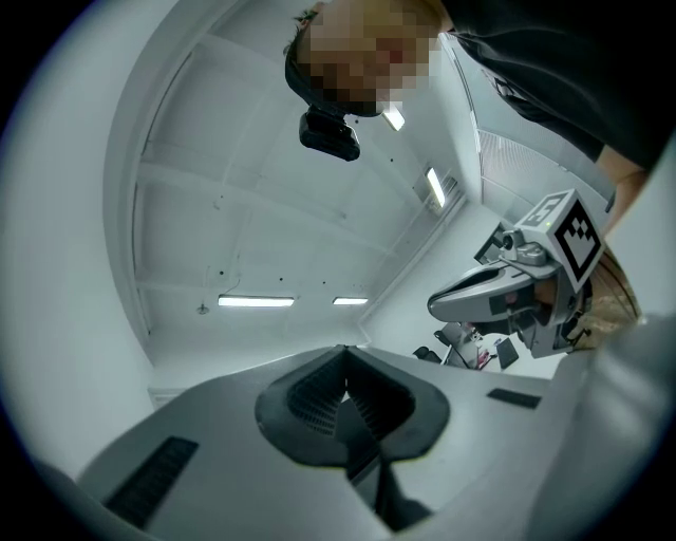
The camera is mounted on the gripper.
Measured from the camera, the point at x=221, y=244 is 6.4 ft away.
The distance from the camera to the point at x=423, y=273 comes out to 12.8 ft.
The distance separating the point at x=206, y=243 and the point at x=221, y=244 is roughly 0.7 ft.
Measured from the camera, the point at x=359, y=133 is 6.5 ft away.
The vector from the point at x=264, y=211 to the point at x=423, y=273 has a length of 12.5 ft.
Comparing the point at x=314, y=303 and the point at x=226, y=206, the smaller distance from the camera belongs to the point at x=226, y=206.
From the viewpoint of this photo, the point at x=264, y=211 is 6.7 ft away.
